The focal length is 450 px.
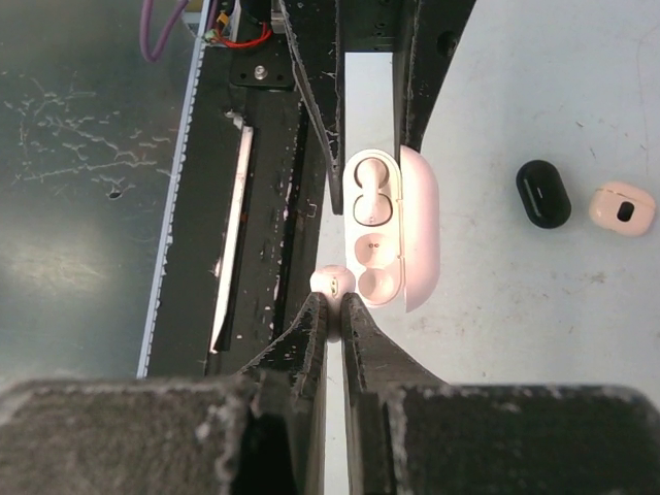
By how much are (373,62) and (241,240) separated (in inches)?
9.21

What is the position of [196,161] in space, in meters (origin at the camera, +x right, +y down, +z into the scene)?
(-0.140, -0.090, 0.468)

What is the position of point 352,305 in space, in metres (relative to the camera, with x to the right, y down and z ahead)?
(0.006, 0.017, 0.127)

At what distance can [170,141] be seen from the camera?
1.559 ft

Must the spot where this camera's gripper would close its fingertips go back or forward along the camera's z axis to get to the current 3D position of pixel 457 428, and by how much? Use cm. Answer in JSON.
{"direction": "back", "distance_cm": 11.7}

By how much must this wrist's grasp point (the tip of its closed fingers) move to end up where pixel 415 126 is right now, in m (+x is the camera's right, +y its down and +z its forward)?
(0.032, -0.066, 0.027)

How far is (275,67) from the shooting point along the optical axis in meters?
0.471

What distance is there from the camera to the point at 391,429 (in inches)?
1.32

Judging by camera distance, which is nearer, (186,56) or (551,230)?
(551,230)

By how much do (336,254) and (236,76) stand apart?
0.220 metres

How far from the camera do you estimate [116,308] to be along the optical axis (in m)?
0.450

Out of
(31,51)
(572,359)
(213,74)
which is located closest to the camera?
(572,359)

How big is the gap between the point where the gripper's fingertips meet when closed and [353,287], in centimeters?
0.8

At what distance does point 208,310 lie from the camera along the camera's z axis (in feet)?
1.438

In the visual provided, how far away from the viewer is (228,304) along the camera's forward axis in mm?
439

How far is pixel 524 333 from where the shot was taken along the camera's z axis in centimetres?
40.6

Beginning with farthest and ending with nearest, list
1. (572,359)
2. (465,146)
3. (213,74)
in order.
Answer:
(213,74) > (465,146) > (572,359)

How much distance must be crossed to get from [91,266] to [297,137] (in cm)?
25.2

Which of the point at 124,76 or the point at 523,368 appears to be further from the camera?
the point at 124,76

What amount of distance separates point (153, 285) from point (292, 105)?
0.768ft

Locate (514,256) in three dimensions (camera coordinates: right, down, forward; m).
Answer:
(0.175, 0.008, 0.419)

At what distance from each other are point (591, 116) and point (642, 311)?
195 millimetres

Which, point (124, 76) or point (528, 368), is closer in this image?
point (528, 368)

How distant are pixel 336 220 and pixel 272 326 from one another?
0.399 ft

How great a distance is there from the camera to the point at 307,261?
1.460ft

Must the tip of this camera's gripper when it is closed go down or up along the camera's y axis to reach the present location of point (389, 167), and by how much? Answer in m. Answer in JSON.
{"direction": "up", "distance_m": 0.051}

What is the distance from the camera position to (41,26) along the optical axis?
20.47 inches
